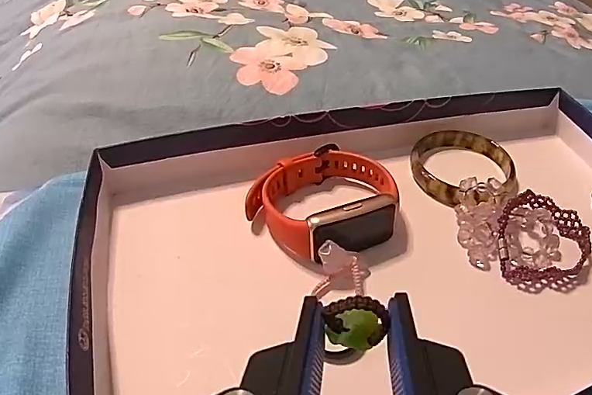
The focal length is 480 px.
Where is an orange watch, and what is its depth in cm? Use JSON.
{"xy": [357, 225], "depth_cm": 21.1}
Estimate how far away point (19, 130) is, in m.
0.377
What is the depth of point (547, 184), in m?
0.273
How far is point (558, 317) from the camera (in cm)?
19.9
